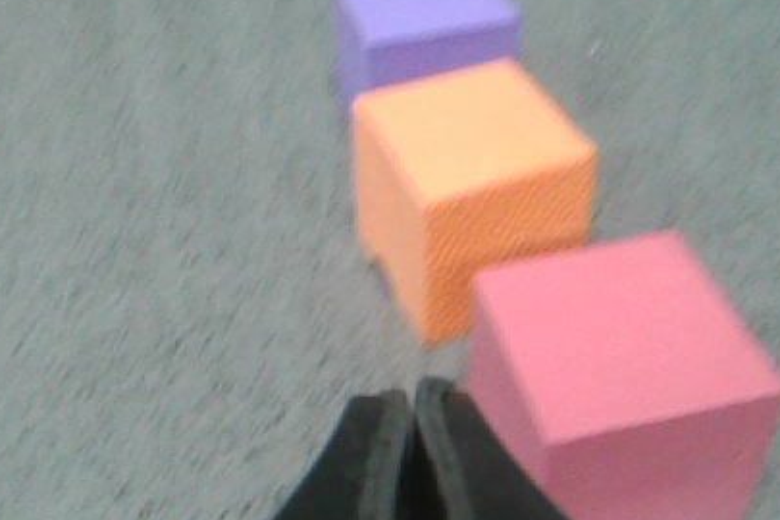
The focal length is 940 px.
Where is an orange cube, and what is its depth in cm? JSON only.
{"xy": [476, 174], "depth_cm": 28.7}
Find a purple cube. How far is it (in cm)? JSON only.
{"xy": [416, 18], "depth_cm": 36.4}
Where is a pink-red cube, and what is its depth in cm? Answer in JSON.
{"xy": [619, 374], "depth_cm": 22.4}
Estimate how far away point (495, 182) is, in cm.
28.5
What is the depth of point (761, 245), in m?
0.346
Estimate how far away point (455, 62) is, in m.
0.366
